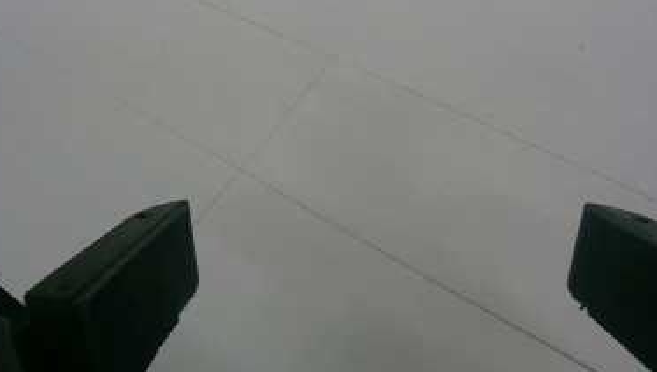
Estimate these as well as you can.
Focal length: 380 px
Operator: distance from camera to the surface at (27, 209)? (Unit: cm) Leave out the unit.
Robot: 20.5
Operator: distance from camera to the surface at (376, 227)? (Unit: cm) Leave out the unit.
Robot: 18.5
Operator: distance from camera to the surface at (60, 258)? (Unit: cm) Leave out the unit.
Robot: 19.1
Operator: distance from camera to the surface at (394, 20)? (Unit: cm) Leave out the unit.
Robot: 24.8
Operator: distance from camera to the surface at (436, 369)? (Unit: cm) Leave out the unit.
Robot: 15.5
Operator: distance from camera to the surface at (183, 99)? (Unit: cm) Leave out the unit.
Robot: 23.1
